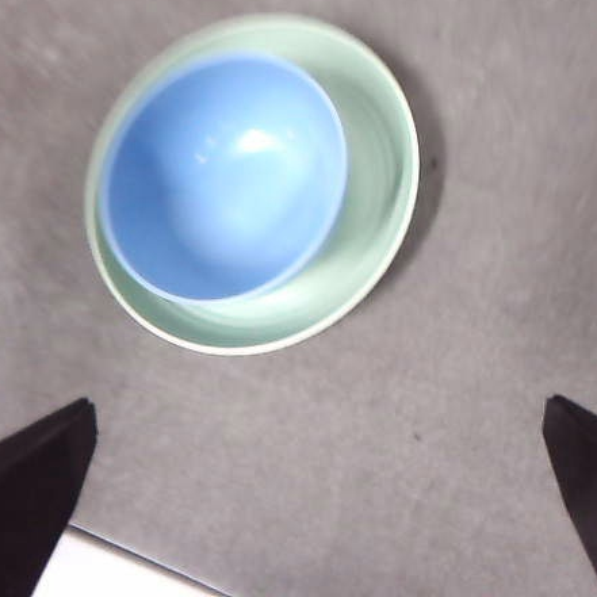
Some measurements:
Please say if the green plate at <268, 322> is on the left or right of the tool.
left
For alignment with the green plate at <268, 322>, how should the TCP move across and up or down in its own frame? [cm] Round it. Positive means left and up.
(3, -8)
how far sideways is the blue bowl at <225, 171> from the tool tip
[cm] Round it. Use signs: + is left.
6
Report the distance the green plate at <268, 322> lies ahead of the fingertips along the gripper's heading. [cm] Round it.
21
